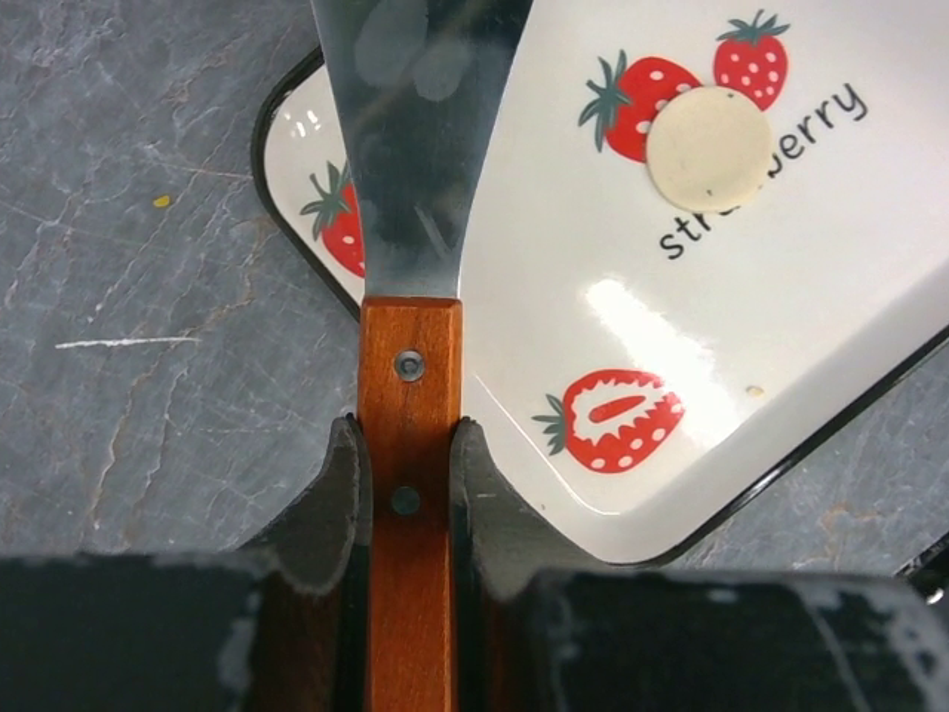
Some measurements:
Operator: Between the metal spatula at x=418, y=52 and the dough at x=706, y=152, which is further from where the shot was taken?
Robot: dough
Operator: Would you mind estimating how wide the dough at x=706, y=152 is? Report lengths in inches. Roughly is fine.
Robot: 2
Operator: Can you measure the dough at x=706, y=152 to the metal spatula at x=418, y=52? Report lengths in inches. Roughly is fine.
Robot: 8
